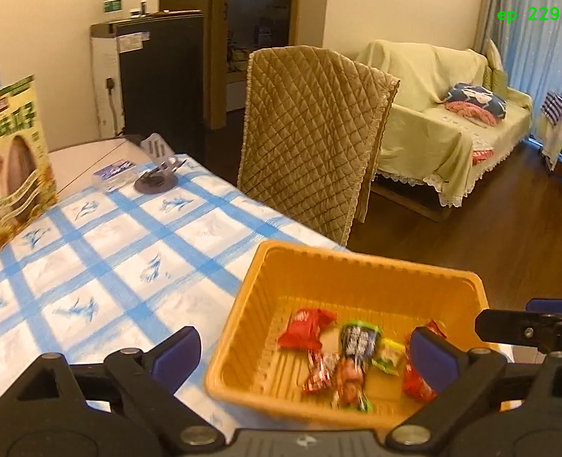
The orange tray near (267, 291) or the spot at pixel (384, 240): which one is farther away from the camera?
the spot at pixel (384, 240)
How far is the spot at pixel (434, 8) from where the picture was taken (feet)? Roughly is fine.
8 feet
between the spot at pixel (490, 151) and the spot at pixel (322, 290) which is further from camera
the spot at pixel (490, 151)
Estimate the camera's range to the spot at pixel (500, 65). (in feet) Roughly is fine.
11 feet
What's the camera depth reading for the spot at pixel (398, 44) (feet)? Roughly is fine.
7 feet
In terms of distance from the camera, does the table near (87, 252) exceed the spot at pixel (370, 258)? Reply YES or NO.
YES
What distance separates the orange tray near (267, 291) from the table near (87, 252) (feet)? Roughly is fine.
1 foot
